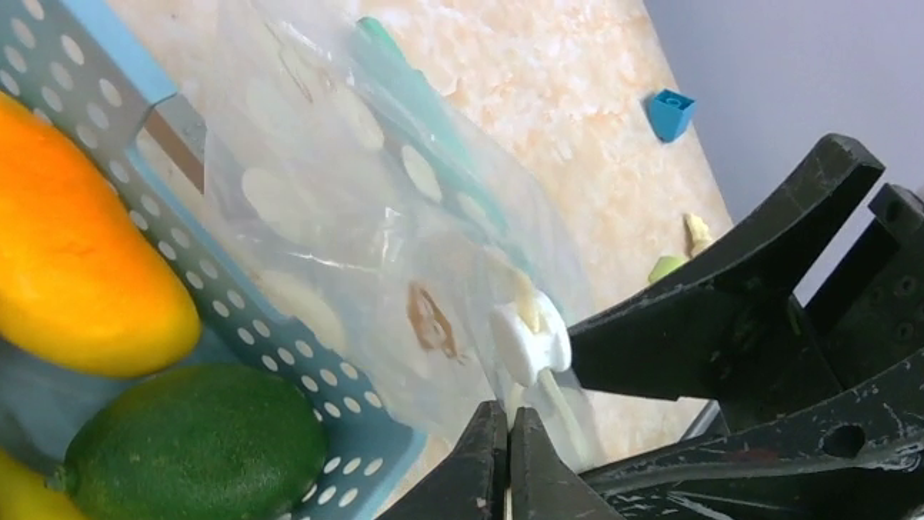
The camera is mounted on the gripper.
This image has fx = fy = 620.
After the wrist spins the camera half a turn around its viewing axis, where would the orange mango at <20, 243> be relative to the white slider at <527, 339>: left or right? Right.
If the arm on the image's right takes whichever of the two is further right, which does it take, the white slider at <527, 339> or the orange mango at <20, 243>? The white slider.
